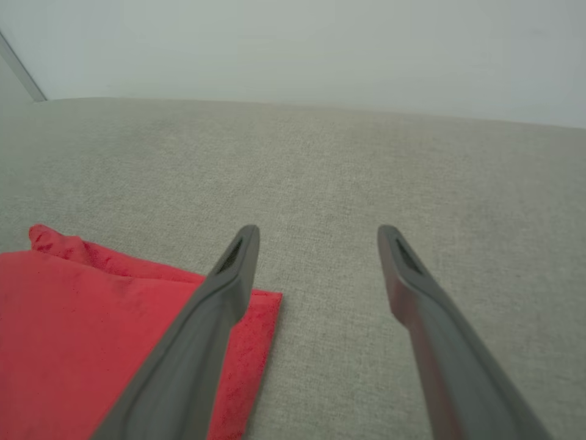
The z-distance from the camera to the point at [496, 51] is 18.1in.
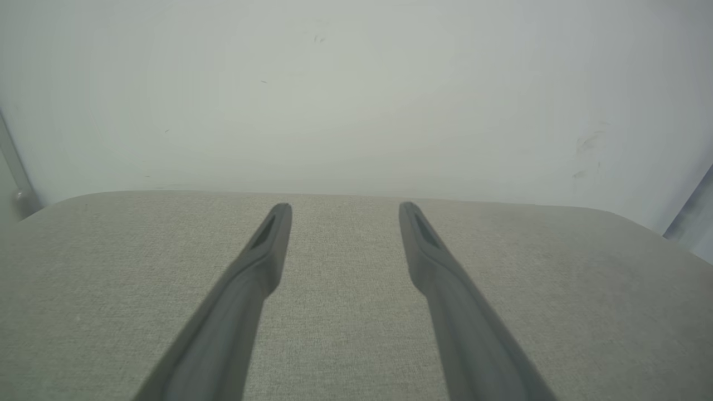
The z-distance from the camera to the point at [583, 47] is 24.2in.
